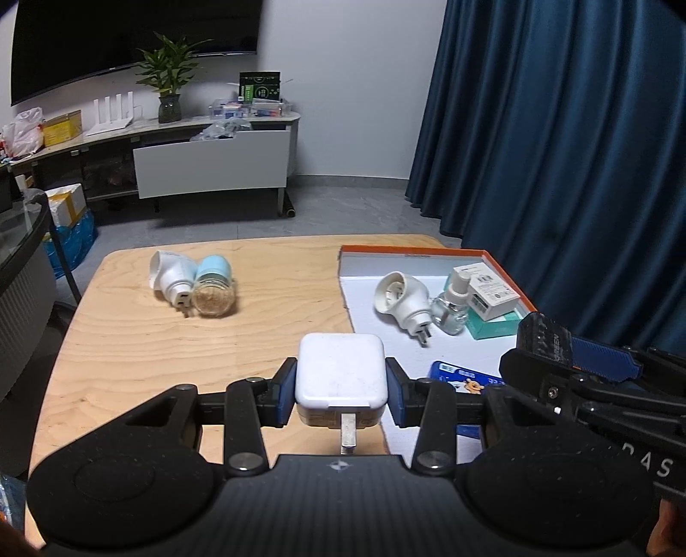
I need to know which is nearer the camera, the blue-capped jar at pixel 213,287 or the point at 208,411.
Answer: The point at 208,411.
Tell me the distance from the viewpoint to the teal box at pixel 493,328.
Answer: Approx. 34.4cm.
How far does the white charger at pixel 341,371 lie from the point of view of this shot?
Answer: Approx. 13.1cm.
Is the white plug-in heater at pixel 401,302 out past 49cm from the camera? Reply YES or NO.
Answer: NO.
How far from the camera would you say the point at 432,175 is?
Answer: Approx. 140.1cm.
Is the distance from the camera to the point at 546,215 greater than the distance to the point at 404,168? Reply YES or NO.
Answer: NO.
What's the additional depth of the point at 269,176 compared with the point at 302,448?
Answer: Approx. 86.9cm.
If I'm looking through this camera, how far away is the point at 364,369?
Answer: Approx. 13.1cm.
